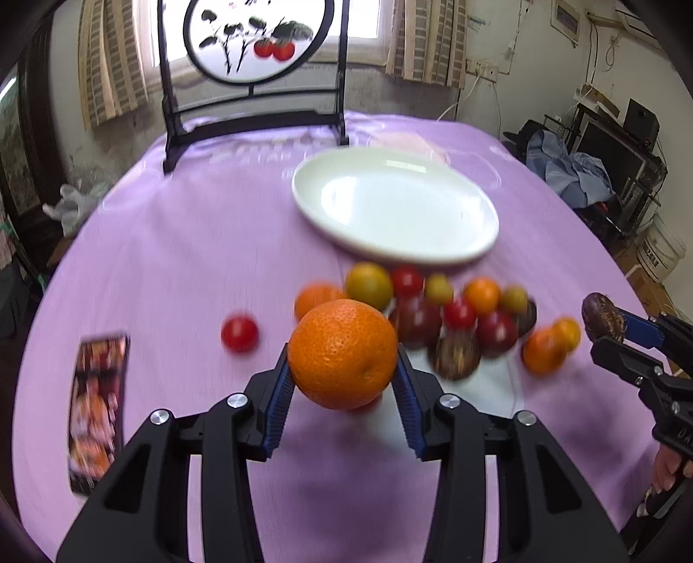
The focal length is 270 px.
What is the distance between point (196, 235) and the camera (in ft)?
0.885

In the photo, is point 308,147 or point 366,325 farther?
point 308,147

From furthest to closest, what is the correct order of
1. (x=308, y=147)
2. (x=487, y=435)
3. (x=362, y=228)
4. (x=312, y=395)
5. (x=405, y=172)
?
1. (x=308, y=147)
2. (x=405, y=172)
3. (x=362, y=228)
4. (x=312, y=395)
5. (x=487, y=435)

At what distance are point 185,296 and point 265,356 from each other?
102mm

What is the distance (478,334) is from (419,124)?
555 mm

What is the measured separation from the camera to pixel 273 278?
23.8 centimetres

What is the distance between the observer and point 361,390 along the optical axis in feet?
0.299

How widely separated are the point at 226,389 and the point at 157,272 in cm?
15.4

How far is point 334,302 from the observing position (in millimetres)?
106

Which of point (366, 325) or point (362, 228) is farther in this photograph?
point (362, 228)

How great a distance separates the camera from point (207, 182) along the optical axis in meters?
0.343

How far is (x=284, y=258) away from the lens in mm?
255

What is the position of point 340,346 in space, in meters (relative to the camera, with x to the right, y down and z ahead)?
(-0.001, 0.021, 0.090)

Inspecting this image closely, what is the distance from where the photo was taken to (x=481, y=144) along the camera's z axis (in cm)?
50.6

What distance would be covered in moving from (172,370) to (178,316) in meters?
0.051

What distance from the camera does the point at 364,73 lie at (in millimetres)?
838

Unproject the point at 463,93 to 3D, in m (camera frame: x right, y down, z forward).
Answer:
(0.558, -0.883, 0.901)

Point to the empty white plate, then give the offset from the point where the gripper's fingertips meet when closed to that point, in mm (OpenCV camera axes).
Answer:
(433,253), offset (79, -61, 88)
